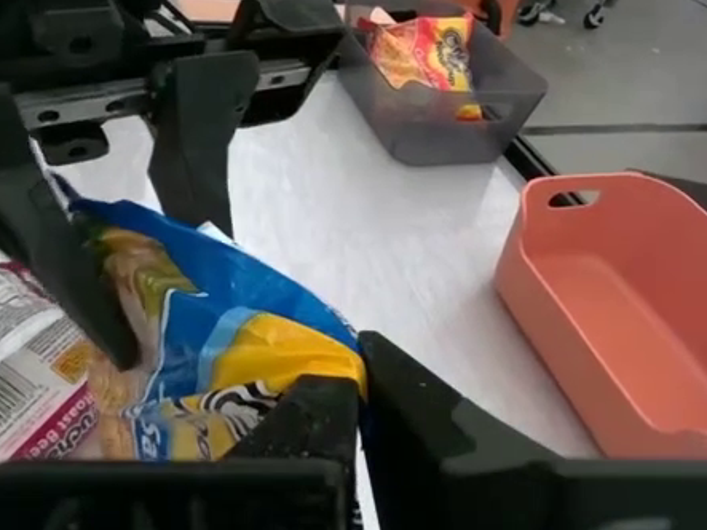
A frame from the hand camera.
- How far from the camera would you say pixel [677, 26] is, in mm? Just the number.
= 3923
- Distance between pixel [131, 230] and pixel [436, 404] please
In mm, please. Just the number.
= 92
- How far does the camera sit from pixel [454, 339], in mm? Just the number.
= 350
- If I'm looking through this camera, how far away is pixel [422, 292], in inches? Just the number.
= 14.6
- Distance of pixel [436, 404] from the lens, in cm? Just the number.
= 7.3
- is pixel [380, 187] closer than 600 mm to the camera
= Yes
